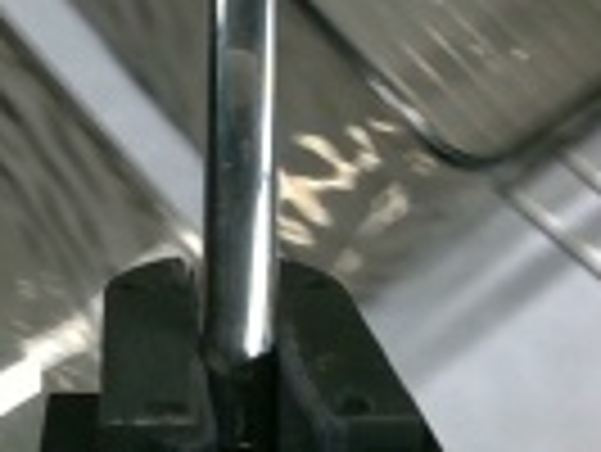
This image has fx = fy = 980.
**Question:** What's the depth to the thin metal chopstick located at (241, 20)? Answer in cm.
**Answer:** 9.7

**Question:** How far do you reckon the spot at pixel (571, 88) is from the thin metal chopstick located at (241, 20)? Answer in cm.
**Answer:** 21.8

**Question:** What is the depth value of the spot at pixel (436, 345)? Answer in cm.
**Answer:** 25.3

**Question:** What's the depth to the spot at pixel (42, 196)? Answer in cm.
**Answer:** 24.2

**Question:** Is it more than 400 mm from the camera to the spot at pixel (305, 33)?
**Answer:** no

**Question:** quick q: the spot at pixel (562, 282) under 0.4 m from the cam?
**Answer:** yes

